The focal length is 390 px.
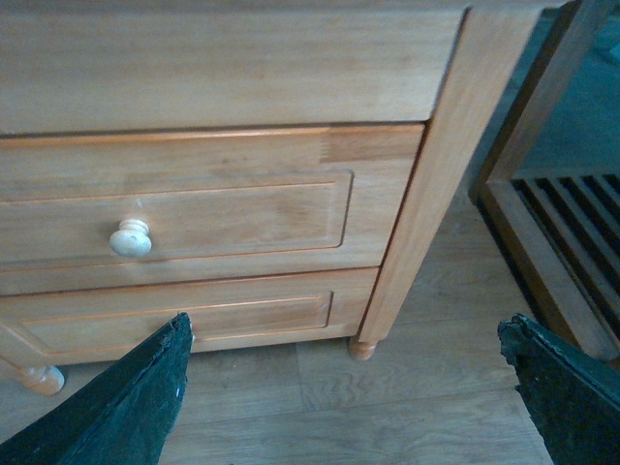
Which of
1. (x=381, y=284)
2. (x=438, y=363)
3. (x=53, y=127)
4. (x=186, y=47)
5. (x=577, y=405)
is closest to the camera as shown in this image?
(x=577, y=405)

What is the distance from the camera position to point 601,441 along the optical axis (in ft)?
0.23

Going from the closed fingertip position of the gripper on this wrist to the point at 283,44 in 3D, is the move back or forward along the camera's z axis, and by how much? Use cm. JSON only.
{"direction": "forward", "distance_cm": 7.6}

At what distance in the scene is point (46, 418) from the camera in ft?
0.21

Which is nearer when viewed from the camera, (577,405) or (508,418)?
(577,405)

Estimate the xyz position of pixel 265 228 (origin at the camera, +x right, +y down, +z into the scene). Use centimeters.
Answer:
(-3.2, -0.7, 27.8)

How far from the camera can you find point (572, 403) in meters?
0.08

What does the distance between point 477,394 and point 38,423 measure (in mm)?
574

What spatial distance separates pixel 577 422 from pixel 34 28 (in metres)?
0.23

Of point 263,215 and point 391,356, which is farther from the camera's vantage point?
point 391,356

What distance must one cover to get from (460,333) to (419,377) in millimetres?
100

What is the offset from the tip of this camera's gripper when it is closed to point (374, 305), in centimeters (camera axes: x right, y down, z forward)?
(5.9, 4.9, 30.2)

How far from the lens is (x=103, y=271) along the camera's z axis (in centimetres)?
29.4

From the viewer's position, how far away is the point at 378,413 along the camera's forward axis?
0.51 meters

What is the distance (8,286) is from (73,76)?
20.3cm

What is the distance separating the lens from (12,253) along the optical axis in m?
0.27

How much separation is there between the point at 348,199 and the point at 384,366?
0.36m

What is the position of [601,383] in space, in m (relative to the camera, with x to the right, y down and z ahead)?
(0.055, 0.027, 0.072)

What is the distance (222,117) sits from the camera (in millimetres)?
204

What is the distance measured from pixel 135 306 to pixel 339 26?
0.28 meters

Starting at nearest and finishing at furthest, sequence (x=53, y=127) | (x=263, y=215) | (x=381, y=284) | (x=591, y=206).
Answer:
(x=53, y=127)
(x=263, y=215)
(x=381, y=284)
(x=591, y=206)

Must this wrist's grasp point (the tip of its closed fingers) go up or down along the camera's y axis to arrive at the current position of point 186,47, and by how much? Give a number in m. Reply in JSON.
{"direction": "up", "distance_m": 0.108}

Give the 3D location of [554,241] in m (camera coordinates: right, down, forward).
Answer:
(0.415, 0.007, 0.650)

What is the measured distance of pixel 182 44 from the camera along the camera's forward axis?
0.561 ft

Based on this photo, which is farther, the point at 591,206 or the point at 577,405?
the point at 591,206

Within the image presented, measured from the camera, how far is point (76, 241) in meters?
0.26

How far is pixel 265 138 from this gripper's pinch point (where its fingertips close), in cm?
14.5
